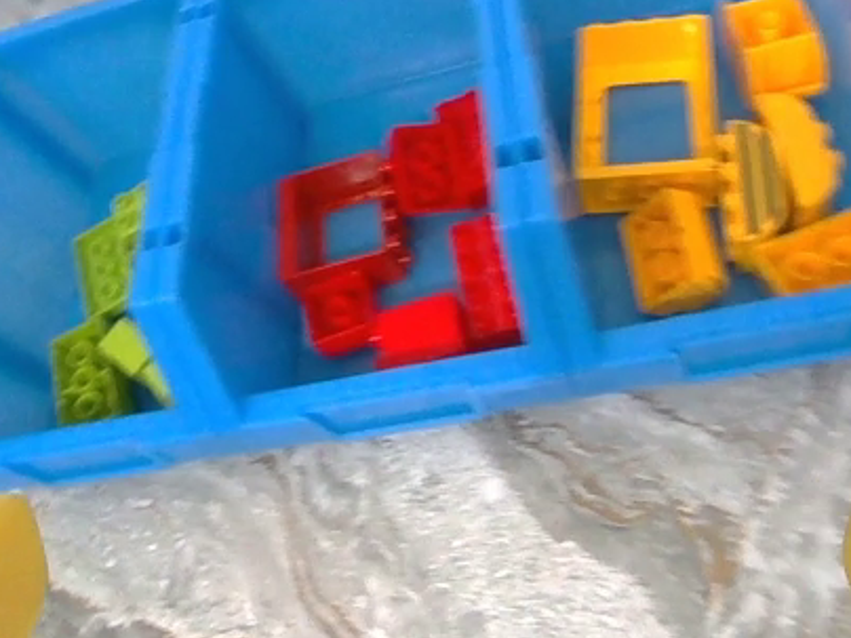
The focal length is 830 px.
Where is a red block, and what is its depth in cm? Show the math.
Position in the image: (420, 329)
Edges: (376, 338), (463, 322)
Apparent size = √((463 − 376)² + (338 − 322)²) = 88 px
True size ≈ 4.1 cm
Depth = focal length × true size ÷ apparent size = 830 × 4.1 ÷ 88 = 38.7 cm
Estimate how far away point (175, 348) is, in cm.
33.3
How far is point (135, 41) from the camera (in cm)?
45.8
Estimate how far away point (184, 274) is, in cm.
33.2
